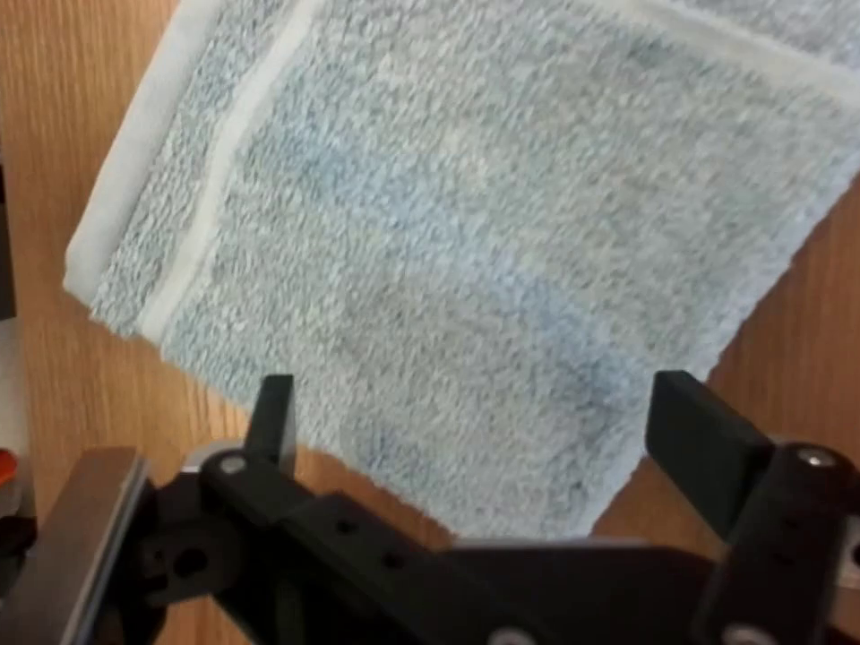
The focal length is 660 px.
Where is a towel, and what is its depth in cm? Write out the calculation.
Position in the image: (437, 224)
Edge pixels: (65, 269), (786, 269)
Size in the image = 786 − 65 = 721 px
Real size ≈ 21.6 cm
Distance from the camera = focal length × real size / size in the image = 660 × 21.6 / 721 = 19.8 cm
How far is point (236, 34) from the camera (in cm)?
19.7
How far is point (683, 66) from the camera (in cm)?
17.7
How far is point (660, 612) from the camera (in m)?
0.082
